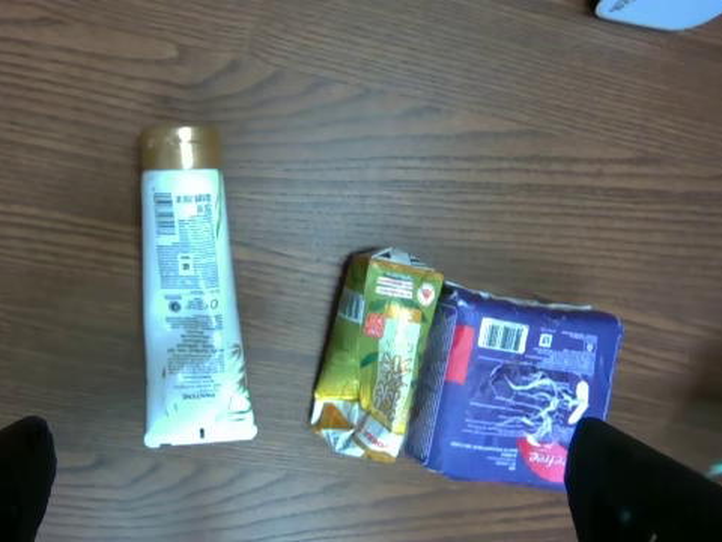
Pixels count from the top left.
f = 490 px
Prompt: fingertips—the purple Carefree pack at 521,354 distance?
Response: The gap is 265 millimeters.

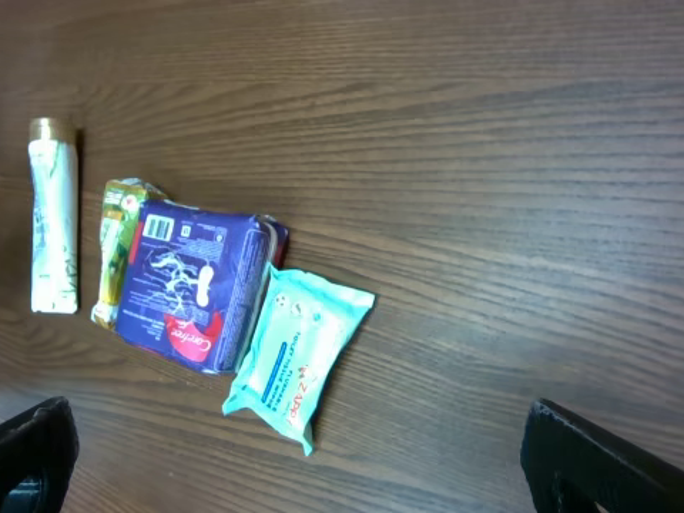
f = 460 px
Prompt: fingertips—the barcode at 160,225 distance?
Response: The gap is 316 millimeters.

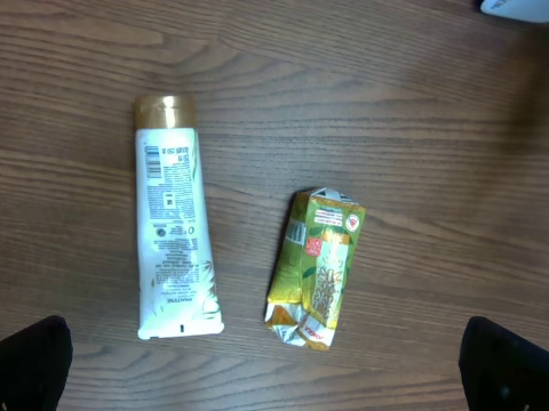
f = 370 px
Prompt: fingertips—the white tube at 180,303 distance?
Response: The gap is 244 millimeters.

